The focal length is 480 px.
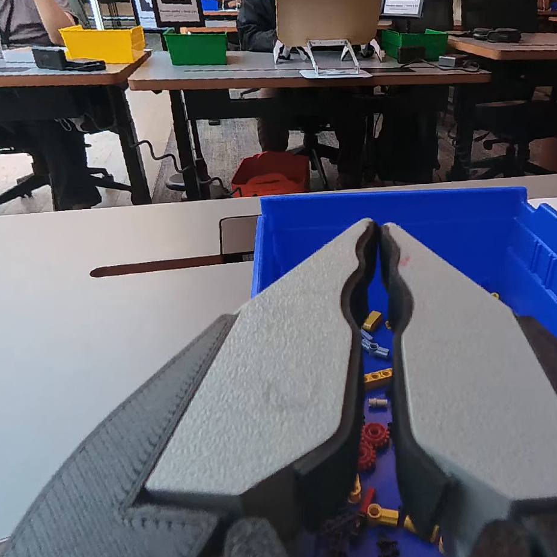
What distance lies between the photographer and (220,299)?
1.462ft

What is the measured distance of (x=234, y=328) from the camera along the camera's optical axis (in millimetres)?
97

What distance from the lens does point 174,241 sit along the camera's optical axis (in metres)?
0.554

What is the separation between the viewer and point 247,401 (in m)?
0.081

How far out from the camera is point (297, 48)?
6.004 ft

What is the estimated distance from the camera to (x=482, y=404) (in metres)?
0.072

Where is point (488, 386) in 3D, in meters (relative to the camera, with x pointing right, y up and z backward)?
(0.035, -0.018, -0.074)

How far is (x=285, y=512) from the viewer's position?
0.070 meters

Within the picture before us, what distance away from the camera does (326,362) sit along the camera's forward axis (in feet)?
0.280

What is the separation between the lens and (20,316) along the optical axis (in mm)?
449
